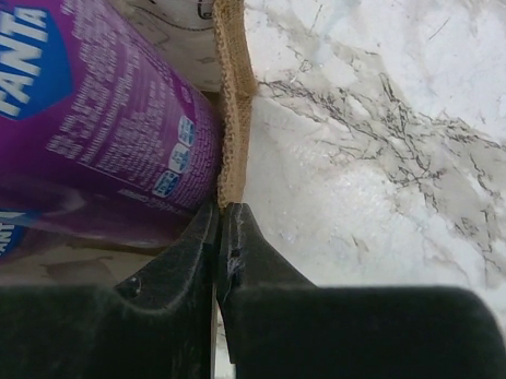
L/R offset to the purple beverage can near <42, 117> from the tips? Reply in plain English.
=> With respect to the gripper tips, the lateral displacement of the purple beverage can near <42, 117> is 3.2 cm left.
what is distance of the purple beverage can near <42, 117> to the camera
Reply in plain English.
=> The purple beverage can near <42, 117> appears at a camera distance of 8.1 cm.
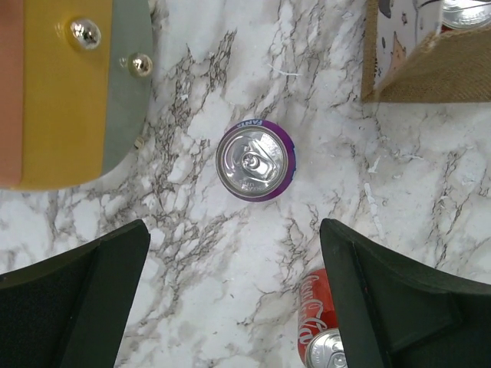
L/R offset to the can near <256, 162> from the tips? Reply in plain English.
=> With respect to the gripper tips, the lateral displacement of the can near <256, 162> is 1.4 cm right.
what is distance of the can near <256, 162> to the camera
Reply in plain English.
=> The can near <256, 162> appears at a camera distance of 22.3 cm.
